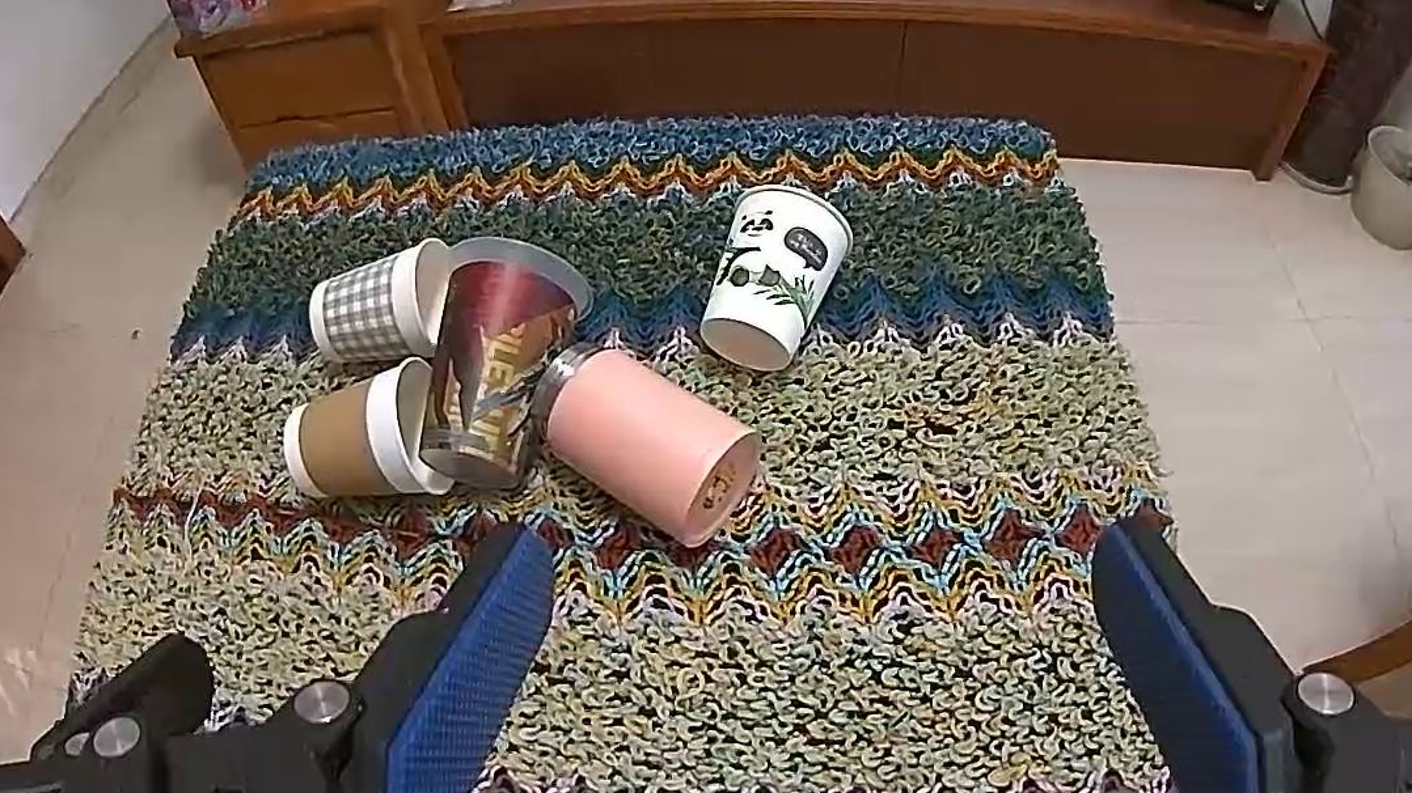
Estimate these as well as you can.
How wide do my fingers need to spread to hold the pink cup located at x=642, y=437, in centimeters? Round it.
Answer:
Maybe 6 cm.
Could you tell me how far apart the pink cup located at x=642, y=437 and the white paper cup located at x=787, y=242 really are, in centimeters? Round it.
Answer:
It comes to 14 cm.
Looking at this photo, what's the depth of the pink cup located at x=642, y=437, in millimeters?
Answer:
I'd estimate 361 mm.
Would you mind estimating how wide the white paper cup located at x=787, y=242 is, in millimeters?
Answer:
Somewhere near 58 mm.
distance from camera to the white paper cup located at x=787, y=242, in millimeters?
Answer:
That's 434 mm.
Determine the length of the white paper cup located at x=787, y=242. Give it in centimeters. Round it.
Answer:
Looks like 10 cm.
